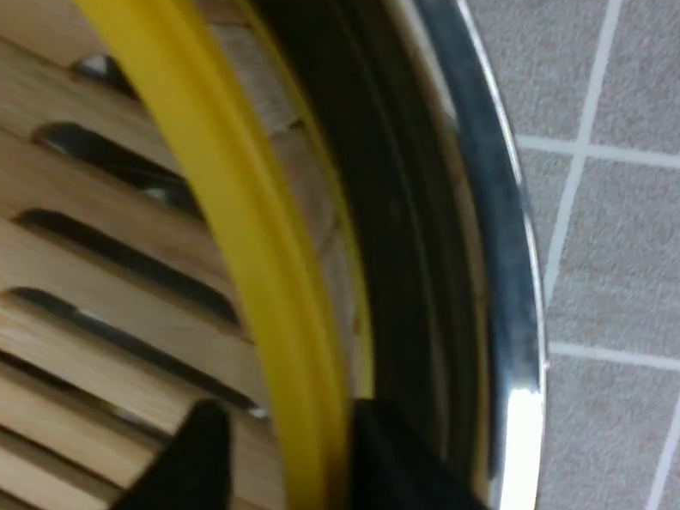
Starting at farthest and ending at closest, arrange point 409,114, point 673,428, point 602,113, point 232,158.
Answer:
point 673,428
point 602,113
point 409,114
point 232,158

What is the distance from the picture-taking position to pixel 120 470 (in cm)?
14.5

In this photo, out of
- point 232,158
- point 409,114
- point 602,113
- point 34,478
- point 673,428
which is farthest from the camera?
point 673,428

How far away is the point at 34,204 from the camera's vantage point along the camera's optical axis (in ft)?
0.426

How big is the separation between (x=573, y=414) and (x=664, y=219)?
0.162 feet

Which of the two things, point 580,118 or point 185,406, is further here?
point 580,118

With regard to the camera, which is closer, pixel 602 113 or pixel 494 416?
pixel 494 416

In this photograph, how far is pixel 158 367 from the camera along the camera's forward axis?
138 millimetres

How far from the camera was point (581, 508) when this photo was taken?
0.196m

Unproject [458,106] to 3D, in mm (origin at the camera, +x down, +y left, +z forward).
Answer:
(-22, -18, 120)

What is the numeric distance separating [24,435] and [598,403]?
0.421 ft

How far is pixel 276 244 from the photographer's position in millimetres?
84

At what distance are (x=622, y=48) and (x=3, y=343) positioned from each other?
0.136 m

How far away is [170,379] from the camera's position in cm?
13.6

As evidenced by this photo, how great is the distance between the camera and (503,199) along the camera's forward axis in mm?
122

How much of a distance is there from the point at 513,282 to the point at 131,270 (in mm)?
64

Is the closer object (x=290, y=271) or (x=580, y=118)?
(x=290, y=271)

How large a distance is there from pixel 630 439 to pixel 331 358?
0.124 m

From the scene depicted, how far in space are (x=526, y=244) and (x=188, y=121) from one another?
65 mm

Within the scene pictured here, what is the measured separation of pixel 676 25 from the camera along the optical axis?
0.164 m

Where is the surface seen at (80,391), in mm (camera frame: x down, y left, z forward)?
(27, 50, 146)

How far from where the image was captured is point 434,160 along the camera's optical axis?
12.4 centimetres

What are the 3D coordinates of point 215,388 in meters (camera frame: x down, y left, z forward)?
(0.024, 0.022, 0.136)
